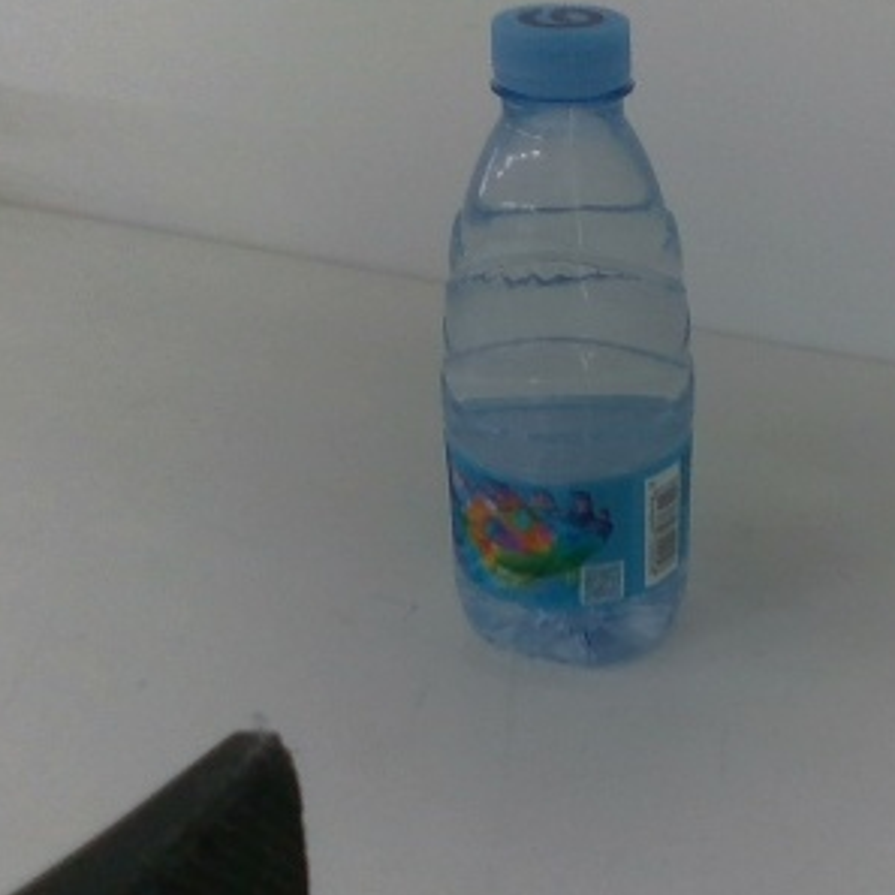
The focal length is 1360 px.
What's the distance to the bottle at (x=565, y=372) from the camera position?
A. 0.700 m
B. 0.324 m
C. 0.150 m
B. 0.324 m
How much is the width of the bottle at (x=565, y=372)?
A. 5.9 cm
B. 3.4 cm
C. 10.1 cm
A. 5.9 cm
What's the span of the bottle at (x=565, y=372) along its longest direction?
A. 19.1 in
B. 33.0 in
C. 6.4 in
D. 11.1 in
C. 6.4 in
